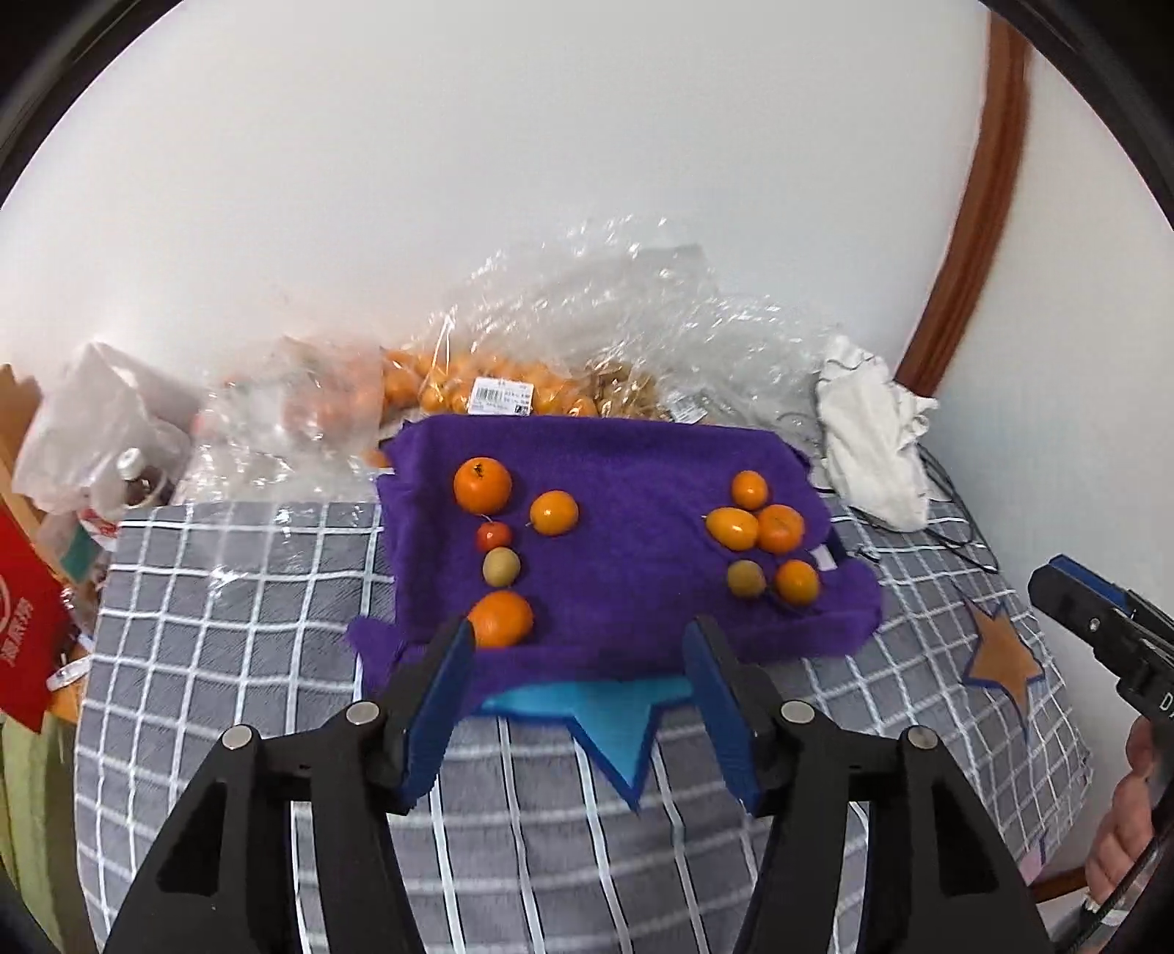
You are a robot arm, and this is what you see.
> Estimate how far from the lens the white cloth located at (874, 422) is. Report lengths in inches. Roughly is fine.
15 inches
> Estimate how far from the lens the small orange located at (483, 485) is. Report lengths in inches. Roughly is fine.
12 inches
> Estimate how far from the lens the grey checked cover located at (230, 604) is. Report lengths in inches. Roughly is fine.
9 inches
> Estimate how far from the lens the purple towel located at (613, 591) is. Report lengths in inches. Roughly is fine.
12 inches
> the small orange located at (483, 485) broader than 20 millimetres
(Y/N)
Y
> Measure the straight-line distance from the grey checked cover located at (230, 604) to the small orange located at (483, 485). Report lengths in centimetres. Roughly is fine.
21 centimetres
